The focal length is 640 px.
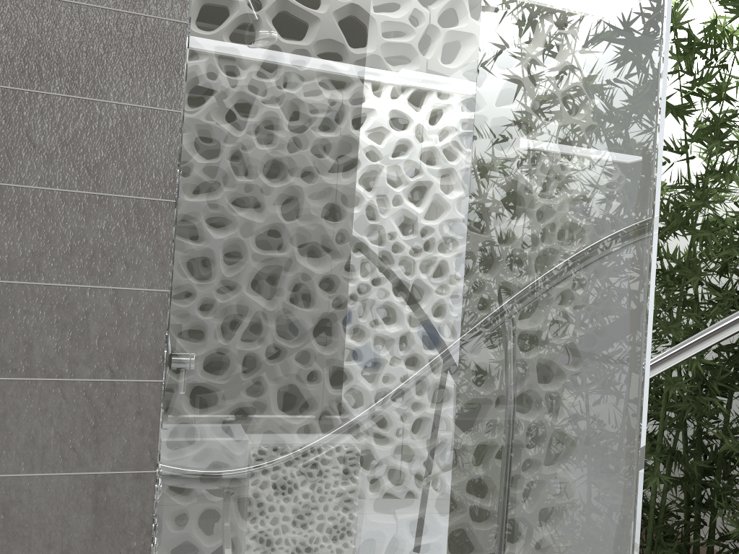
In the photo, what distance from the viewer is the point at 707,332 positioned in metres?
2.08

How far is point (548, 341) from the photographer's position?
1.15 metres

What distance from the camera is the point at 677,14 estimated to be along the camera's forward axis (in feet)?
12.0

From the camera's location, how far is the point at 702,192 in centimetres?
322

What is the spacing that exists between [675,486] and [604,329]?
3.12m

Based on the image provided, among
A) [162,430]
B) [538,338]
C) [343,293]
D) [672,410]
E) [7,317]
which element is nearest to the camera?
[7,317]

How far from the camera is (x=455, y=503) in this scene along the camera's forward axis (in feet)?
3.60

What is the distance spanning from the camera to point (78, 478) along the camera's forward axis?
91 centimetres

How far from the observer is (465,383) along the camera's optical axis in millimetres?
1103

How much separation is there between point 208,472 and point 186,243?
347 millimetres

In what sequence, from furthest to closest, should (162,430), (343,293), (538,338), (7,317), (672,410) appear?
(672,410) > (538,338) > (343,293) > (162,430) > (7,317)

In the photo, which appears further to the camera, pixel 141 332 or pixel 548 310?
pixel 548 310

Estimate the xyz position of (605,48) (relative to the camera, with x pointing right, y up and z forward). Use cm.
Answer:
(44, 42, 119)

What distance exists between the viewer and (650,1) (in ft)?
4.00

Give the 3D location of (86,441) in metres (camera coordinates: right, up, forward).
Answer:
(-0.40, -0.24, 0.91)

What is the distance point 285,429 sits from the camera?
1.00 metres

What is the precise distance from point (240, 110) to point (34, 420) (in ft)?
1.76

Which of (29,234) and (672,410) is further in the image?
(672,410)

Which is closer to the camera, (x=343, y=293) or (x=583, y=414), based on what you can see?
(x=343, y=293)

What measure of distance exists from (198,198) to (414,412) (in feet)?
1.62

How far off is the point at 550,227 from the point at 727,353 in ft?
9.85

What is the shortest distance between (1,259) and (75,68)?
0.29 metres

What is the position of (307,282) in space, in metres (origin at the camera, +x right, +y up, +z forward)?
(-0.10, -0.01, 1.01)
